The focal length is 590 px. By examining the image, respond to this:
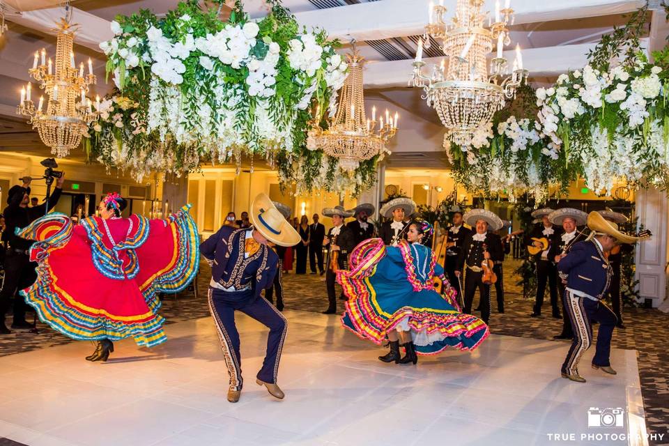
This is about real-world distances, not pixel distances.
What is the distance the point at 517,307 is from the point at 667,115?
6474mm

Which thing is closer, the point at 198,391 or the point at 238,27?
the point at 238,27

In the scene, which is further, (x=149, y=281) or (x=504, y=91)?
(x=149, y=281)

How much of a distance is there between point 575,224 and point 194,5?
21.7 feet

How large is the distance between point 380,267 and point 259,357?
1553 millimetres

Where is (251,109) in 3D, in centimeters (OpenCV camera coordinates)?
(-53, -72, 375)

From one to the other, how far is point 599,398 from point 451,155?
4198 mm

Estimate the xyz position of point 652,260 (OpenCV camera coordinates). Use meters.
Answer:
(6.11, 0.72, 11.28)

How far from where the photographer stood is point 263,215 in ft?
14.5

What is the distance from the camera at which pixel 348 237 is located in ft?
29.0

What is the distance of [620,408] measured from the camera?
15.6 ft

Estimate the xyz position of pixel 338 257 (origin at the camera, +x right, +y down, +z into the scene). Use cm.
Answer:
(6, 53, 899)

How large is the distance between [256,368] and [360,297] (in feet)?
4.08

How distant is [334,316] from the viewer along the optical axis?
886 cm

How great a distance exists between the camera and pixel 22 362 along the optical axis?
546 cm

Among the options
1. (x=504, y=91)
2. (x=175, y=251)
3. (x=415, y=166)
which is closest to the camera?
(x=504, y=91)

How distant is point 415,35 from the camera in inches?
302

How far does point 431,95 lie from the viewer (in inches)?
165

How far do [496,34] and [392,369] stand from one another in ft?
10.7

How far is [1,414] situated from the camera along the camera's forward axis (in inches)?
161

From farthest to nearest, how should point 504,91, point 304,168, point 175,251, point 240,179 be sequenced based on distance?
point 240,179
point 304,168
point 175,251
point 504,91

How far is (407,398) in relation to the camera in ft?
16.0

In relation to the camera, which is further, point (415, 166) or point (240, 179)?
point (240, 179)
